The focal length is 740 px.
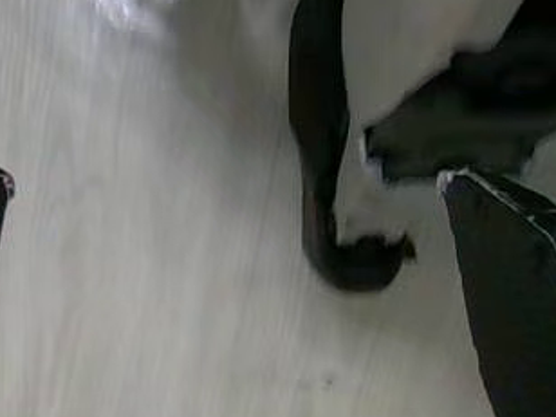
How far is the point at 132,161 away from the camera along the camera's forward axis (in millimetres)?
479

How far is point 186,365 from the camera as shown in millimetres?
539

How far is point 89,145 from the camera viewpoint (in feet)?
1.543

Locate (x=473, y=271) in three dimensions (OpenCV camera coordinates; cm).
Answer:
(2.7, 0.8, 11.0)

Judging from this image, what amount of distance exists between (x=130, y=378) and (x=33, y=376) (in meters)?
0.071

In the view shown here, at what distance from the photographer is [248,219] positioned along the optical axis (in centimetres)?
50.4

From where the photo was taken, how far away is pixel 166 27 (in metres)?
0.448

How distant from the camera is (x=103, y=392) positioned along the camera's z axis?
540 mm

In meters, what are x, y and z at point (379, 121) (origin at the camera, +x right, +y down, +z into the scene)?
(0.032, -0.028, 0.241)

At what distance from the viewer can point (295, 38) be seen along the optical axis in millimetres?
450

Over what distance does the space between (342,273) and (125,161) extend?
157mm

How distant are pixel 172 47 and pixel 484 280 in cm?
37.7

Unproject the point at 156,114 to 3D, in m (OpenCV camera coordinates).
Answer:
(-0.079, -0.061, 0.469)

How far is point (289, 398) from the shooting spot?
0.557 metres

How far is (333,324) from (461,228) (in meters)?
0.433

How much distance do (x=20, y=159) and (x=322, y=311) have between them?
0.233 m

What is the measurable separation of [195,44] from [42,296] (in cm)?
20.8

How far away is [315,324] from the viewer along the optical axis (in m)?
0.538
